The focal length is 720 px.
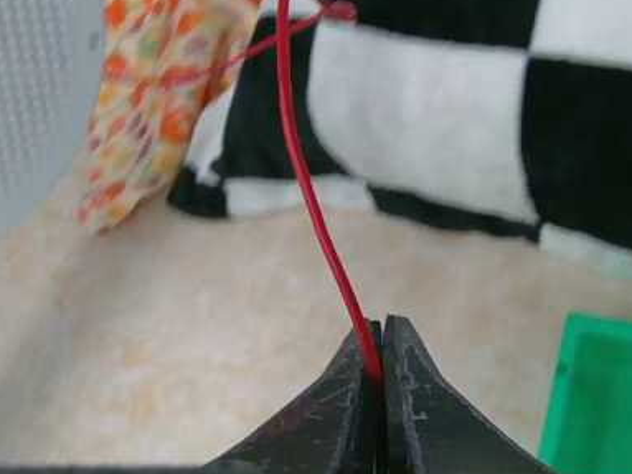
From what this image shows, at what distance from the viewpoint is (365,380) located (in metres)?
0.11

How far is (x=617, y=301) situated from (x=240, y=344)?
0.30m

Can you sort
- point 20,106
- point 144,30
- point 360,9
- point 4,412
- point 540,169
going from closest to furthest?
point 20,106
point 540,169
point 360,9
point 4,412
point 144,30

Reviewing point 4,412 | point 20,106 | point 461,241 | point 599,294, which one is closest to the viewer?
point 20,106

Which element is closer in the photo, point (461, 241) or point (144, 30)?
point (461, 241)

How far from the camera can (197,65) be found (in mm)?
694

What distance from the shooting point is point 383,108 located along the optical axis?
1.472 feet

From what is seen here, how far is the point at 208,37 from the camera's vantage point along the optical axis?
2.303ft

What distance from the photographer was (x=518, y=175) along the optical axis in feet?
1.41

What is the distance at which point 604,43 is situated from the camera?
0.35m

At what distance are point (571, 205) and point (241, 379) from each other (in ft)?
1.00

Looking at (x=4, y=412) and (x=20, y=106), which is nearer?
(x=20, y=106)

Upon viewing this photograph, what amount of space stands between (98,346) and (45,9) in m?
0.45

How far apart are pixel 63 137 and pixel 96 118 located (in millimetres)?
527

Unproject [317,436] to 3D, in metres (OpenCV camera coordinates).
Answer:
(0.000, 0.023, 0.085)

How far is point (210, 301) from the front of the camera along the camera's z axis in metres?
0.64

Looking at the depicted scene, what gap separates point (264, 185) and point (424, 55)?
0.23 m

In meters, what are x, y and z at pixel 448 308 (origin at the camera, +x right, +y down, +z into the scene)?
(0.101, 0.054, 0.535)

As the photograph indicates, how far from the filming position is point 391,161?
490 millimetres

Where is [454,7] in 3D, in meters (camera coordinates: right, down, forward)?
(0.080, -0.132, 0.401)

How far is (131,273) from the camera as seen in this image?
69.0cm

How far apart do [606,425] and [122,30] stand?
64.9cm
